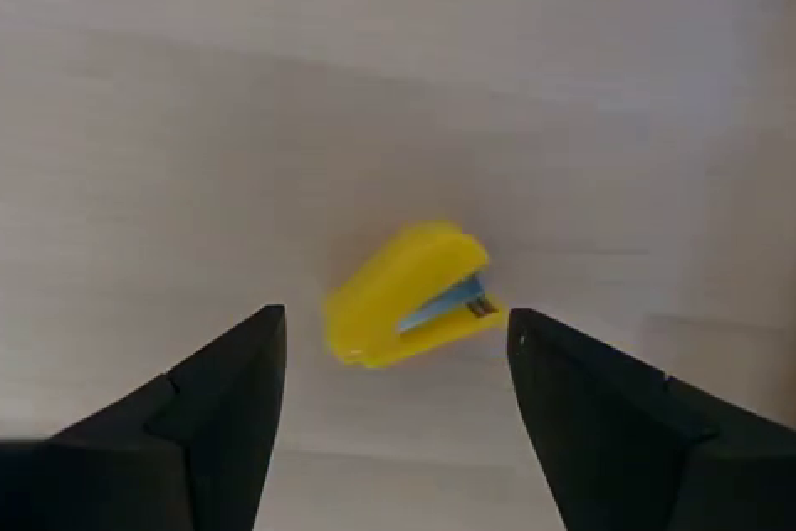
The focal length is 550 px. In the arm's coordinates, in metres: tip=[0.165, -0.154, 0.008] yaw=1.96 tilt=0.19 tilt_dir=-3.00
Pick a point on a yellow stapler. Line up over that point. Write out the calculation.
Yellow stapler: at (405, 294)
Going straight down, the gripper lands at: (398, 315)
Offset right in the picture ≈ 0.001 m
Offset up in the picture ≈ 0.005 m
Picture right, in the arm's axes = (cos(yaw), sin(yaw)) = (cos(1.96), sin(1.96)) = (-0.379, 0.925)
Picture up, in the arm's axes = (-sin(yaw), cos(yaw)) = (-0.925, -0.379)
Move = offset right · picture right + offset up · picture up = 0.001 · (-0.379, 0.925) + 0.005 · (-0.925, -0.379) = (-0.005, -0.001) m
Goal = tip + move = (0.165, -0.154) + (-0.005, -0.001) = (0.160, -0.155) m
Length of the move = √((-0.005)² + (-0.001)²) = 0.005 m
Lined up before the move (within 0.02 m)? 0.005 < 0.02, so yes
